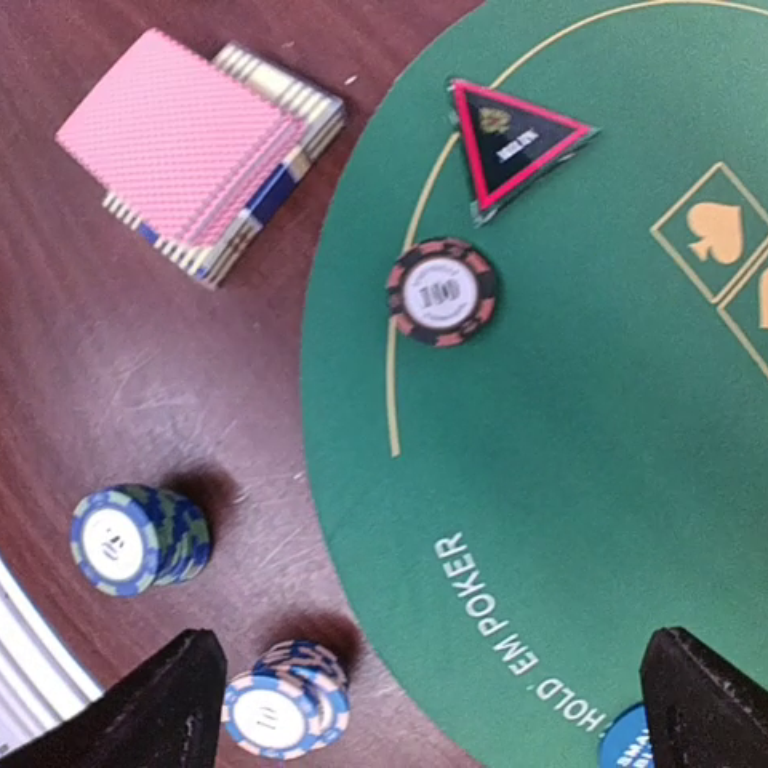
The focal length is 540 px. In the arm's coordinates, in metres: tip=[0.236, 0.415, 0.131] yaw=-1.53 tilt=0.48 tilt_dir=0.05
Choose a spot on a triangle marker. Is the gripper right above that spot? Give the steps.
Triangle marker: at (516, 140)
Where the gripper would land: (436, 539)
Error right in the image ≈ 0.035 m
Error up in the image ≈ 0.158 m
Image right, in the arm's axes = (cos(yaw), sin(yaw)) = (cos(-1.53), sin(-1.53)) = (0.041, -0.999)
Image up, in the arm's axes = (-sin(yaw), cos(yaw)) = (0.999, 0.041)
Move = error right × image right + error up × image up = 0.035 × (0.041, -0.999) + 0.158 × (0.999, 0.041) = (0.159, -0.028) m
Target = tip + move = (0.236, 0.415) + (0.159, -0.028) = (0.395, 0.387) m
Length of the move = √(0.159² + (-0.028)²) = 0.161 m
Lined up (within 0.02 m)? 0.161 ≥ 0.02, so no
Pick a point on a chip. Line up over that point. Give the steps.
Chip: at (440, 287)
Where the gripper would land: (436, 539)
Error right in the image ≈ 0.004 m
Error up in the image ≈ 0.096 m
Image right, in the arm's axes = (cos(yaw), sin(yaw)) = (cos(-1.53), sin(-1.53)) = (0.041, -0.999)
Image up, in the arm's axes = (-sin(yaw), cos(yaw)) = (0.999, 0.041)
Move = error right × image right + error up × image up = 0.004 × (0.041, -0.999) + 0.096 × (0.999, 0.041) = (0.096, 0.000) m
Target = tip + move = (0.236, 0.415) + (0.096, 0.000) = (0.332, 0.415) m
Length of the move = √(0.096² + 0.000²) = 0.096 m
Already lined up (within 0.02 m)? 0.096 ≥ 0.02, so no
